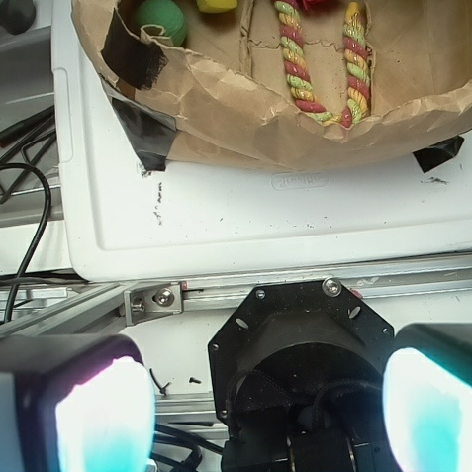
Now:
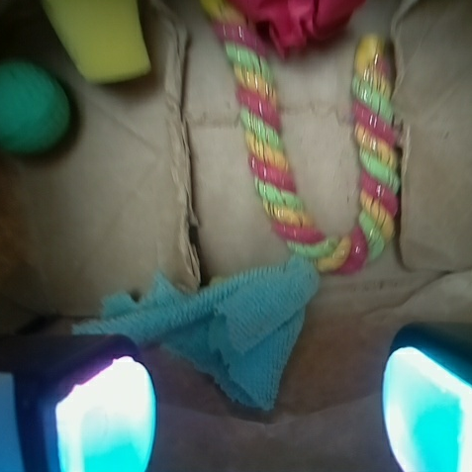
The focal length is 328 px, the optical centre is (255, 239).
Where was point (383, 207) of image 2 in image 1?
[360, 93]
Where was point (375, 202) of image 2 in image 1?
[356, 91]
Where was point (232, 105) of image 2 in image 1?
[275, 37]
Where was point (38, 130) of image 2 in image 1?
[171, 32]
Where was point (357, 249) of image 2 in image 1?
[346, 116]
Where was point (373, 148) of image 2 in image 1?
[355, 60]
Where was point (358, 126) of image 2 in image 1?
[347, 50]
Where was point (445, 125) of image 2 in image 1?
[397, 54]
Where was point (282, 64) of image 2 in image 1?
[305, 17]
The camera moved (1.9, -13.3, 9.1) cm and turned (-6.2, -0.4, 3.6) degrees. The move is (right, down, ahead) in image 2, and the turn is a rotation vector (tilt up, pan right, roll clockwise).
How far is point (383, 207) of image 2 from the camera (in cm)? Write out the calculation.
Match in image 1: (360, 93)
Lens distortion: small
Without the rotation = (360, 93) rotated by (6.2, 0.4, -3.6) degrees = (358, 41)
Disparity in y = 41 - 207 = -166 px
Pixels from centre = 41 - 239 = -198 px
Depth = (focal length * move down - pixels from centre * move ahead) / disparity = (328 * (-13.3) - (-198) * 9.1) / (-166) = (-4362.4 - (-1801.8)) / (-166) = -2560.6 / (-166) = 15.4 cm
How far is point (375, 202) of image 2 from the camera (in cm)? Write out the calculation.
Match in image 1: (356, 91)
Lens distortion: small
Without the rotation = (356, 91) rotated by (6.2, 0.4, -3.6) degrees = (353, 39)
Disparity in y = 39 - 202 = -163 px
Pixels from centre = 39 - 239 = -200 px
Depth = (focal length * move down - pixels from centre * move ahead) / disparity = (328 * (-13.3) - (-200) * 9.1) / (-163) = (-4362.4 - (-1820)) / (-163) = -2542.4 / (-163) = 15.6 cm
